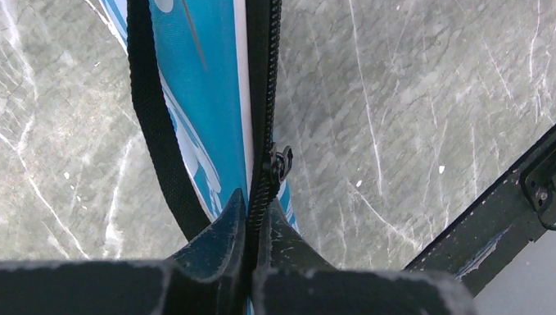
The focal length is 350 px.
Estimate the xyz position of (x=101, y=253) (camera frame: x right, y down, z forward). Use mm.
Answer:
(-148, 80, 294)

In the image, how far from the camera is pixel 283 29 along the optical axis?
0.297m

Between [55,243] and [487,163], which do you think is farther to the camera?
[487,163]

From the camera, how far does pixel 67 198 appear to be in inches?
10.79

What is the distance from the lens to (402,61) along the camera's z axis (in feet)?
1.129

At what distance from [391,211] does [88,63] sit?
320 millimetres

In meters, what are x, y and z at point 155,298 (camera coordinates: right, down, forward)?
(-0.012, 0.013, 0.033)

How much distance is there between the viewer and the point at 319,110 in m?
0.328

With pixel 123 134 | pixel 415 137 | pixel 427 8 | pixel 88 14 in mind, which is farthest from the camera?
pixel 415 137

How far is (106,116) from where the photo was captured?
26.9cm

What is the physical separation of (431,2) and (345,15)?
0.307 ft

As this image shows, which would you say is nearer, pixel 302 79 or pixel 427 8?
pixel 302 79

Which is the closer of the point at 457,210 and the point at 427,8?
the point at 427,8

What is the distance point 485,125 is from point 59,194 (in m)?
0.432

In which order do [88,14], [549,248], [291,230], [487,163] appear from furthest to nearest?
[549,248], [487,163], [88,14], [291,230]

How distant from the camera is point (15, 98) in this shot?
0.805 feet

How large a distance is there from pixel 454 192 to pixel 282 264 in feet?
1.296

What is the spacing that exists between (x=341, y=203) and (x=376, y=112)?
97 millimetres

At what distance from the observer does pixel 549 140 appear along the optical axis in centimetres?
44.2

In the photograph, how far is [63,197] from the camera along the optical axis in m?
0.273

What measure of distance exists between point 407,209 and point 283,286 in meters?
0.393

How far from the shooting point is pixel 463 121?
0.390 m

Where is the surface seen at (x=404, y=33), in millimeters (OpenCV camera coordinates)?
(120, -118, 337)
